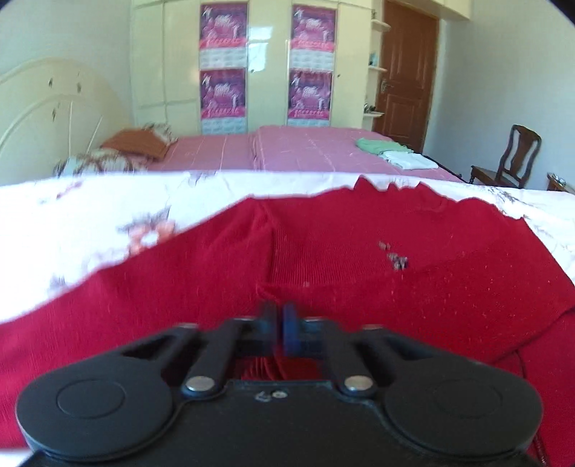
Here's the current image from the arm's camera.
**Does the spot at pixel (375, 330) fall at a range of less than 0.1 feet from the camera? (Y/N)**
N

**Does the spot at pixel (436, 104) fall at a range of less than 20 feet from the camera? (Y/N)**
Y

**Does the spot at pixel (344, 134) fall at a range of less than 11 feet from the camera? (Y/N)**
Y

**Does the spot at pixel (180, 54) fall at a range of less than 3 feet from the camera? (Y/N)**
N

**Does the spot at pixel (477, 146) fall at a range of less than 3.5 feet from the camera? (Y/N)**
N

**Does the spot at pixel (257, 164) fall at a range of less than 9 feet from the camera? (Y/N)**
Y

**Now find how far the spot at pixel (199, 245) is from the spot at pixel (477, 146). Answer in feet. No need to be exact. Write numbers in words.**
Ten feet

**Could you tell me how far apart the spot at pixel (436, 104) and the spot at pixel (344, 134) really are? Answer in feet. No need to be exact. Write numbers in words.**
Seven feet

